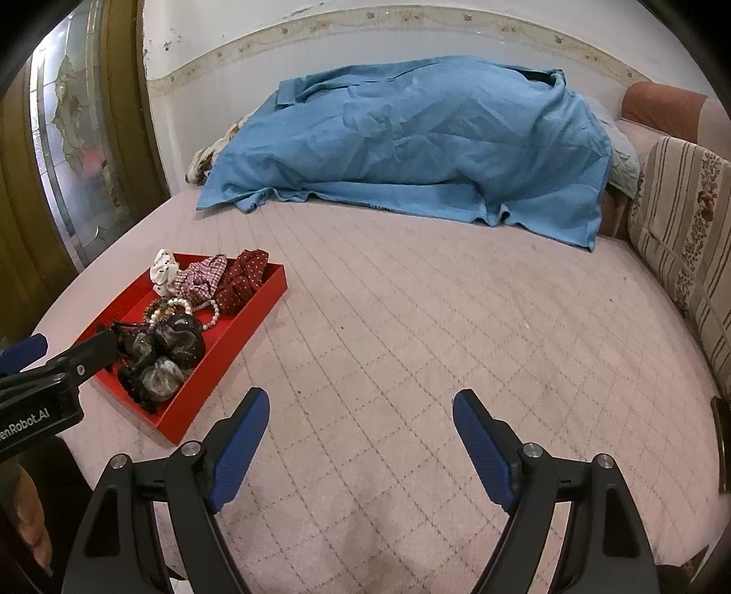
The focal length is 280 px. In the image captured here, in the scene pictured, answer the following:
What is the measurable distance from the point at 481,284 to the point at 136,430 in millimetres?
430

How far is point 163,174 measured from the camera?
0.933 meters

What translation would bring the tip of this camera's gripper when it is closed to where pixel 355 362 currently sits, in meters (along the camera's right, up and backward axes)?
(-0.006, -0.008, -0.132)

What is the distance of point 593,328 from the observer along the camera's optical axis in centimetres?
26.7

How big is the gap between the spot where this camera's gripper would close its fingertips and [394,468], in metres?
0.094

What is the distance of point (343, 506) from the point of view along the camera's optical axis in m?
0.160

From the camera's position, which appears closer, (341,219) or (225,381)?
(225,381)

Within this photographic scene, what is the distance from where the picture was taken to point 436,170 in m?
0.494

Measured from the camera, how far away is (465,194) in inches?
20.05

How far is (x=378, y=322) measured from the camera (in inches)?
11.81

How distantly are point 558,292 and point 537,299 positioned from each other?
49 millimetres

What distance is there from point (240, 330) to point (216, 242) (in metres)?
0.288

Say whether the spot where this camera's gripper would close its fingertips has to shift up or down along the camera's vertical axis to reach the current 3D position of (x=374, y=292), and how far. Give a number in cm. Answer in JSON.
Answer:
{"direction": "up", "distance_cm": 6.3}

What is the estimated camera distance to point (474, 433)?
0.290 feet

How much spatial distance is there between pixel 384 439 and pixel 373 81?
33.41 inches

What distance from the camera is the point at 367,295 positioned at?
1.096 ft

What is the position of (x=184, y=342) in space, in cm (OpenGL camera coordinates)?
(-16.2, -2.6, -22.0)

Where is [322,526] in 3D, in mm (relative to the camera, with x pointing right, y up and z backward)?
(-26, -143, -149)

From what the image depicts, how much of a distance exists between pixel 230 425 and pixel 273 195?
63.9 cm

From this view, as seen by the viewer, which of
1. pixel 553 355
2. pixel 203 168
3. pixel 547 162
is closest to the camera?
pixel 553 355

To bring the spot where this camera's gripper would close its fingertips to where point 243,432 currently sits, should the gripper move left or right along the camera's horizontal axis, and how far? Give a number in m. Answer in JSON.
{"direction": "left", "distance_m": 0.042}

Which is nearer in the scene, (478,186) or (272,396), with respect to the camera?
(272,396)

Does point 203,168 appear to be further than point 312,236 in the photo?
Yes

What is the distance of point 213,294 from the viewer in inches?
11.82

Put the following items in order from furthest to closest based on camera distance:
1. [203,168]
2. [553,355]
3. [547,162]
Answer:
[203,168] > [547,162] > [553,355]

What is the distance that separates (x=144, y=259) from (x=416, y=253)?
0.531 metres

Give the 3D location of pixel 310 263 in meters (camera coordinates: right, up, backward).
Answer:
(-0.071, 0.072, -0.388)
